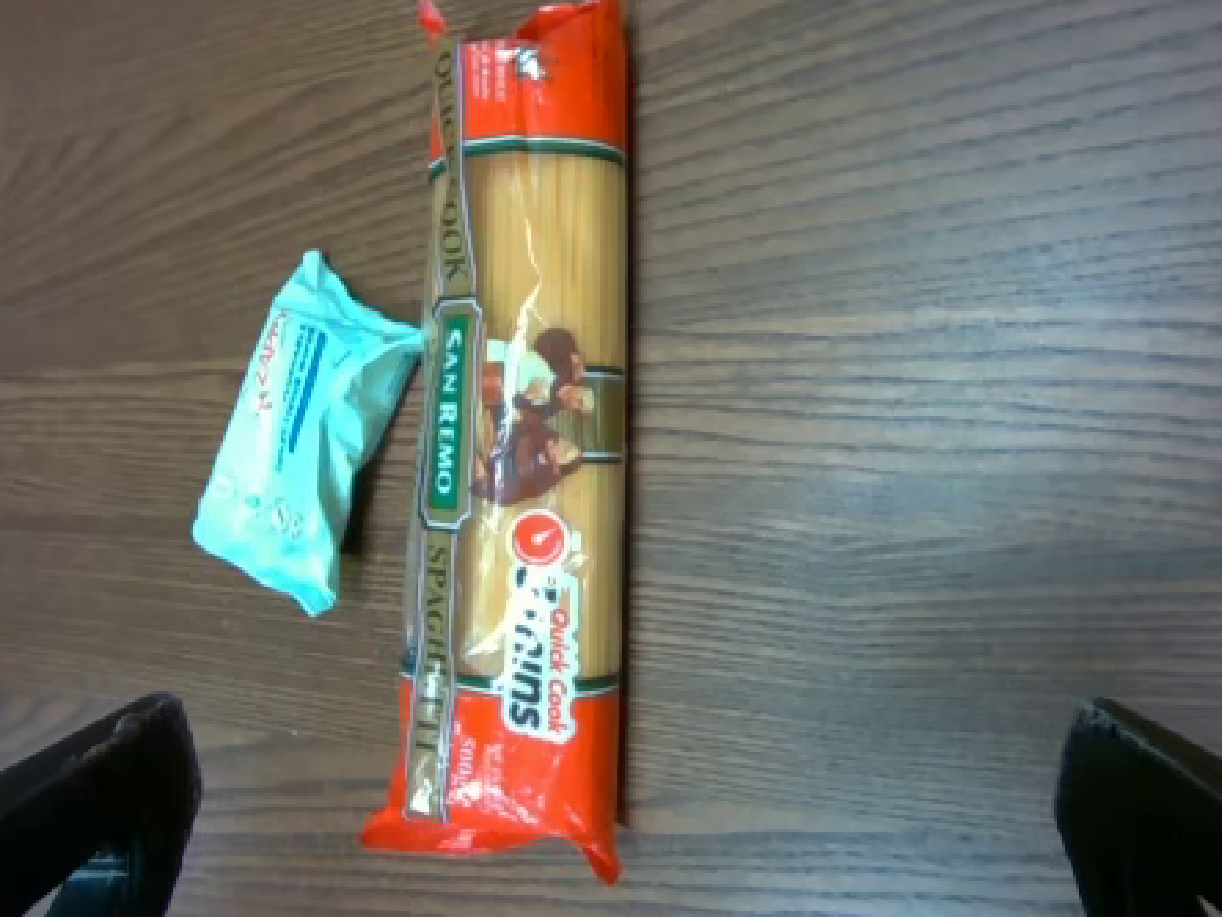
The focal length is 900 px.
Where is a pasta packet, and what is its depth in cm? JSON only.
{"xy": [505, 777], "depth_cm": 29.3}
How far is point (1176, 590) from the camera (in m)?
0.26
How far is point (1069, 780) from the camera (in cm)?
9.3
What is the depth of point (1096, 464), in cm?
26.5
